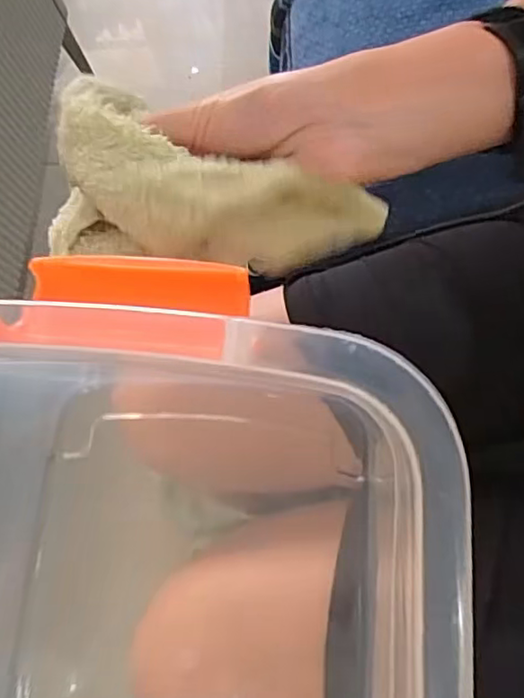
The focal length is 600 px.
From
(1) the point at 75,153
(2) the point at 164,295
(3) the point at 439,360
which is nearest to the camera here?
(2) the point at 164,295

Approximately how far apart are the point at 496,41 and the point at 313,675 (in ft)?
1.054

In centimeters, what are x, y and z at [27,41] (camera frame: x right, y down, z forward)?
(-32.6, -42.9, 80.7)

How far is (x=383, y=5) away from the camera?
1.566ft

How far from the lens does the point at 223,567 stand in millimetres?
390

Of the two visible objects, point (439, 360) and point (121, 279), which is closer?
point (121, 279)

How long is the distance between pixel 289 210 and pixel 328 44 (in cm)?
36.3

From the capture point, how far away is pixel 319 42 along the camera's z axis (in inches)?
20.85

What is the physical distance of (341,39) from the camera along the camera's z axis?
1.660 feet

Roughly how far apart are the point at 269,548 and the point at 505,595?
0.449 ft

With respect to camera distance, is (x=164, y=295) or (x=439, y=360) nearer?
(x=164, y=295)

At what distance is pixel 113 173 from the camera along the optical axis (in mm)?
248

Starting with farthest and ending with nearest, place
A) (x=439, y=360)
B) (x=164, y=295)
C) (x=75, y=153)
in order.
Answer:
(x=439, y=360), (x=75, y=153), (x=164, y=295)

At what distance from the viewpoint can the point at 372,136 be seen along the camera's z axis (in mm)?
248

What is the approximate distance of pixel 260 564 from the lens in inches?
15.03

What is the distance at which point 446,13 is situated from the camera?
18.24 inches

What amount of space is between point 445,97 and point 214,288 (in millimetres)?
138

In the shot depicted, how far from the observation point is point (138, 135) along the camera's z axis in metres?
0.250

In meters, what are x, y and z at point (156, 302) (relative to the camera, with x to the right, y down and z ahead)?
(-0.038, -0.019, 0.229)

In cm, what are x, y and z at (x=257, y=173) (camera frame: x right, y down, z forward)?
(-0.2, -7.3, 23.9)

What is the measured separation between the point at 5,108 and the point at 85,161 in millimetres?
603

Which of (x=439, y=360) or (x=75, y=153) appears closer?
(x=75, y=153)
